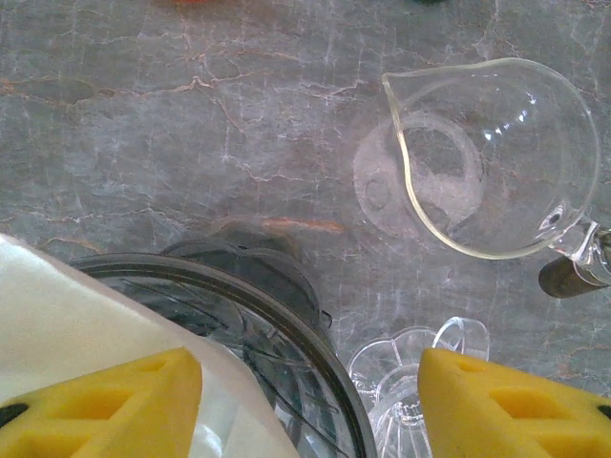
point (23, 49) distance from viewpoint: 9.5in
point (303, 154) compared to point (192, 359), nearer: point (192, 359)
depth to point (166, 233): 9.8in
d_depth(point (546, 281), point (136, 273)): 4.4in
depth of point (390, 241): 9.9in
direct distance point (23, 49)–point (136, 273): 9.3in
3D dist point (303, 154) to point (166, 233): 4.2in
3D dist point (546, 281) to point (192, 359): 8.1in
